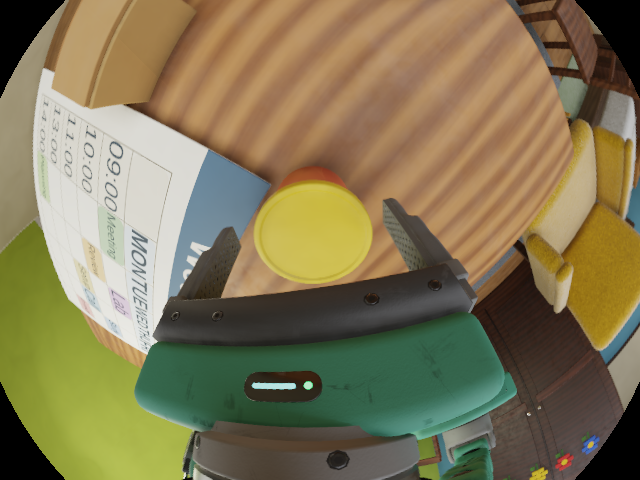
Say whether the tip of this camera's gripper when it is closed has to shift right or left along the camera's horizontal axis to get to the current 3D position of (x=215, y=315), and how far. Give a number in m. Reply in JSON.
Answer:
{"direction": "left", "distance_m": 0.026}

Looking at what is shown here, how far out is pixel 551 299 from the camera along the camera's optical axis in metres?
0.609

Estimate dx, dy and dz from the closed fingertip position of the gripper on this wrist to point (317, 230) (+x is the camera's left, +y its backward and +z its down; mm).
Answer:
(-7, -25, 4)

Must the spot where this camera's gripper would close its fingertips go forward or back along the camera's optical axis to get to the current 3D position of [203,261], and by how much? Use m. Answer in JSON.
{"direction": "back", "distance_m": 0.038}

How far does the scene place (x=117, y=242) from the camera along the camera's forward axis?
262 mm

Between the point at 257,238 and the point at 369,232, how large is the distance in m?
0.097

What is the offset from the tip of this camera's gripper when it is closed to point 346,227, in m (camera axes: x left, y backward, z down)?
(-0.032, -0.025, 0.001)

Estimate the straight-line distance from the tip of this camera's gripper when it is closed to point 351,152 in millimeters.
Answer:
123

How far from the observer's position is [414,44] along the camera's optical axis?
14.7 cm

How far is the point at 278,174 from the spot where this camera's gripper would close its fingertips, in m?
0.113

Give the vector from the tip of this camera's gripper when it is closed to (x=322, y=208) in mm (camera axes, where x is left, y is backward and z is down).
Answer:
(-11, -14, -13)

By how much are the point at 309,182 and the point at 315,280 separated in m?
0.099

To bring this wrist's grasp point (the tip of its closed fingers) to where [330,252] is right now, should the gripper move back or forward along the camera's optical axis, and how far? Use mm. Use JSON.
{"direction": "forward", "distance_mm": 39}

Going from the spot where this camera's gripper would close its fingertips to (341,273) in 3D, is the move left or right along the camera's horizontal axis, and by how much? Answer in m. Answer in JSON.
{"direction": "right", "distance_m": 0.030}

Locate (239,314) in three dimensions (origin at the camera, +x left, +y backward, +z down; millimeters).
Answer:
(26, -62, 24)

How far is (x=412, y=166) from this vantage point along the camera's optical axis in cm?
23.4

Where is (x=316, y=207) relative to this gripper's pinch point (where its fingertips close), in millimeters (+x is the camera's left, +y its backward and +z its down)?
(-7, -14, -14)

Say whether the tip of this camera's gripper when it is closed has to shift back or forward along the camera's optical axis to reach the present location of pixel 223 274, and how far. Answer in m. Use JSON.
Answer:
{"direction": "back", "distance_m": 0.027}

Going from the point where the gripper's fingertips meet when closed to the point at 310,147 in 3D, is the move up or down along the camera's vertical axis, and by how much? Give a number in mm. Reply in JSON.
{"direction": "up", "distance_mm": 92}

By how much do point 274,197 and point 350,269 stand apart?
0.325 ft
